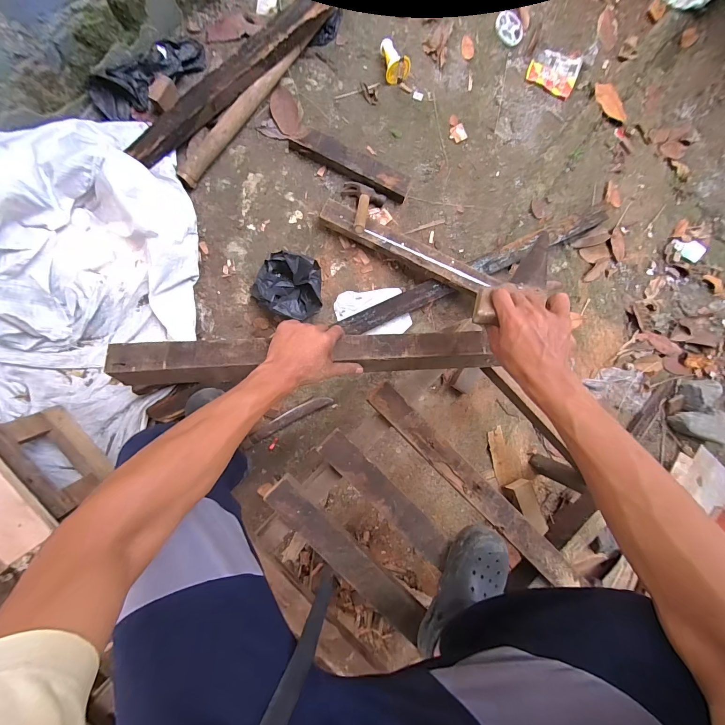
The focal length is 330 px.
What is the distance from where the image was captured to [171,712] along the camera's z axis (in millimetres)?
327

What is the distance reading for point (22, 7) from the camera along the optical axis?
0.687 m

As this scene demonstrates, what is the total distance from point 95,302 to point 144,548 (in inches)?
31.73

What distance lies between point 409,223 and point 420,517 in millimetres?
785

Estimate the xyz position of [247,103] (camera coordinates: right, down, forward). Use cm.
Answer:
(-30.6, -69.2, 88.1)

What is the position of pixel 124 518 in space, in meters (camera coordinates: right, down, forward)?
(-0.181, 0.119, 0.252)

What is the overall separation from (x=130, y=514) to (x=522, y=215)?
115.4cm

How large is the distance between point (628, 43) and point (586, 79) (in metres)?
0.182

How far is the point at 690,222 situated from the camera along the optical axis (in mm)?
1043

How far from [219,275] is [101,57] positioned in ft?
1.903

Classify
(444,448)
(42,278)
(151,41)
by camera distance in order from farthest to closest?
(151,41) → (42,278) → (444,448)

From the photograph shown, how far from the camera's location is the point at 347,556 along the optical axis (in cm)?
64.9

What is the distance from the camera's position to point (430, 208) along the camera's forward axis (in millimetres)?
982

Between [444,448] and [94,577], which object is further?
[444,448]

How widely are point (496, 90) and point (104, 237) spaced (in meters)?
1.180

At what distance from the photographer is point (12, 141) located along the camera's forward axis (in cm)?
71.2

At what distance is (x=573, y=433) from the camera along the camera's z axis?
0.334m

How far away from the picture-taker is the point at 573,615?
337 mm

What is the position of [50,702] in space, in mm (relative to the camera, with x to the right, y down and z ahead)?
(-159, 173, 169)

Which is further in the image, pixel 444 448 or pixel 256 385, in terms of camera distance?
pixel 444 448

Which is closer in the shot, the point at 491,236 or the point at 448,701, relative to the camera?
the point at 448,701

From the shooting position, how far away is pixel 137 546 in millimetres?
258

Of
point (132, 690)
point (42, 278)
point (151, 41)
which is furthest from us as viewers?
point (151, 41)
